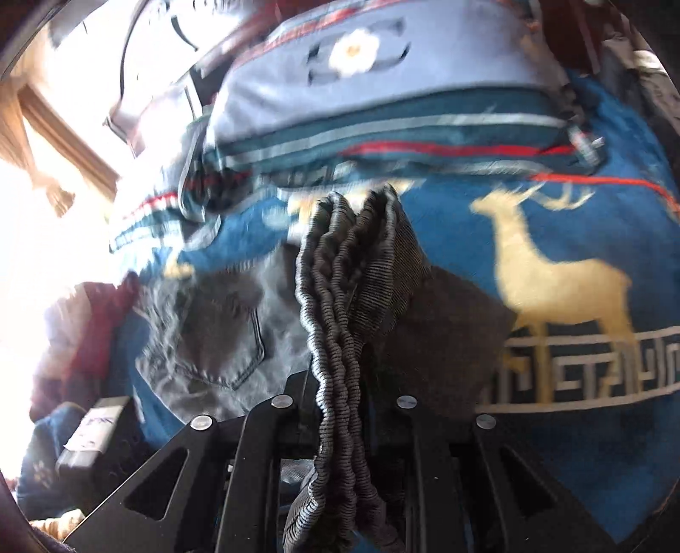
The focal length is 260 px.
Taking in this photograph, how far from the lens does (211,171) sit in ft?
1.440

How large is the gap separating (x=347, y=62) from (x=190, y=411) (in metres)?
0.516

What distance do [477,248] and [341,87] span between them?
0.295m

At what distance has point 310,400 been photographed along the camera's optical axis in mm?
81

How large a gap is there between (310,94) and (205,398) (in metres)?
0.447

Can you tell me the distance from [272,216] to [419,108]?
10.13 inches

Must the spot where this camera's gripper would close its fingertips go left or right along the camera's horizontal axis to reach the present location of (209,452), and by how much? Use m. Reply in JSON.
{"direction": "left", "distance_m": 0.036}

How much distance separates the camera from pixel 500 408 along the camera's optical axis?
0.512 ft

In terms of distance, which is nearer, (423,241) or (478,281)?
(478,281)

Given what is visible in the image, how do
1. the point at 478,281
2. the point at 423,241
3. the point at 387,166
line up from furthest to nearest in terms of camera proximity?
the point at 387,166 > the point at 423,241 > the point at 478,281

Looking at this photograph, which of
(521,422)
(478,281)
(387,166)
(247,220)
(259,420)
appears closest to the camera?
(259,420)

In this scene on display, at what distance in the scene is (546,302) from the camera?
16.7 cm

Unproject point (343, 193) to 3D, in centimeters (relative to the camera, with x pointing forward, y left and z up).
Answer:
(32.8, -0.7, 11.9)

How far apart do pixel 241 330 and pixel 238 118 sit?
1.252 feet

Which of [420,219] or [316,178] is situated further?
[316,178]

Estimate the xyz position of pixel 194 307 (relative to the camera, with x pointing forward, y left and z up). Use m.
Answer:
(0.289, 0.177, -0.028)

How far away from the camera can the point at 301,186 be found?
1.204 feet

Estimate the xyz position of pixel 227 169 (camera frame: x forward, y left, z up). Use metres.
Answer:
(0.430, 0.207, 0.216)

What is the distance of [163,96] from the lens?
0.612 meters

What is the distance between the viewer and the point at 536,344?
0.529 feet

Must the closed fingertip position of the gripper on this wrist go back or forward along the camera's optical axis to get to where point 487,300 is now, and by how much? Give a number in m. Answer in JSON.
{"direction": "forward", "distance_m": 0.056}

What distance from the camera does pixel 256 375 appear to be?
0.256 metres

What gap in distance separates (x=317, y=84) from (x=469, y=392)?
0.437m

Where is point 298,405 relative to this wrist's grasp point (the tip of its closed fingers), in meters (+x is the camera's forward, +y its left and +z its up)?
(-0.051, 0.014, -0.003)

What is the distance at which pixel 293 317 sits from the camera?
26.9 cm

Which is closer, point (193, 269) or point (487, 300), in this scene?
point (487, 300)

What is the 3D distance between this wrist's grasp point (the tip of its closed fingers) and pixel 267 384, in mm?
153
